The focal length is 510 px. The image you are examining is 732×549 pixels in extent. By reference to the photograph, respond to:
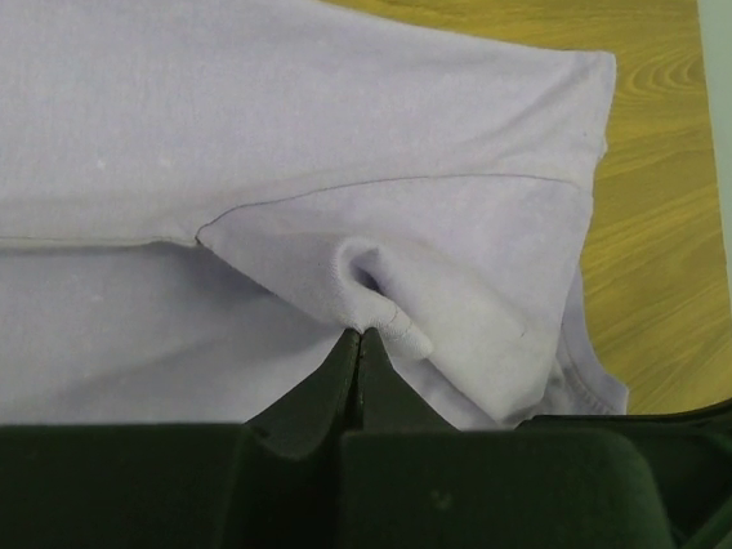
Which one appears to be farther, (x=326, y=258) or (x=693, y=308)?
(x=693, y=308)

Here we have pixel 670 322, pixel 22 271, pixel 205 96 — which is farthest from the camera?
pixel 670 322

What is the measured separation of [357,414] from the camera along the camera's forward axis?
0.088m

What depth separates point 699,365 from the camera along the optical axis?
1.277 feet

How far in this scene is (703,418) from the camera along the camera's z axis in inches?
8.43

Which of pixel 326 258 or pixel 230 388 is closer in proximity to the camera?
pixel 326 258

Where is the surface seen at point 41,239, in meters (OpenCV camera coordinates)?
(-0.102, -0.011, 0.160)

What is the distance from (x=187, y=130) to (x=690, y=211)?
1.212 ft

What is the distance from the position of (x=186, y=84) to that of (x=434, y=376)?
166mm

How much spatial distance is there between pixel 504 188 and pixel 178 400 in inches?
7.27

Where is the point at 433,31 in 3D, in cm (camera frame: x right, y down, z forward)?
(3.2, -11.4, 23.5)

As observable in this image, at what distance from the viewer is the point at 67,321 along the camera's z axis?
0.166 metres

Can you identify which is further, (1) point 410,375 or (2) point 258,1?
(1) point 410,375

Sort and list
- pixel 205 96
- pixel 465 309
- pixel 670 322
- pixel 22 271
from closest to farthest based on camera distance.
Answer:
pixel 22 271, pixel 205 96, pixel 465 309, pixel 670 322

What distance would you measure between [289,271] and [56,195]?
7.7 centimetres

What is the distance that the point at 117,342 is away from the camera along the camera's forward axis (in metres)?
0.174

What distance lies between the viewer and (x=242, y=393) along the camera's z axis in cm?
19.7

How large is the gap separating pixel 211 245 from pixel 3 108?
7.3 cm

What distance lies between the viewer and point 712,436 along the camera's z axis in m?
0.196

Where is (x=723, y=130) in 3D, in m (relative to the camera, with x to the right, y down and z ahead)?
(0.296, -0.119, 0.404)

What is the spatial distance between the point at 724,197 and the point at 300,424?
0.457 m

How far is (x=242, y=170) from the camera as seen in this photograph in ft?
0.637

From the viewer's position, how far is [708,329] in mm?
396
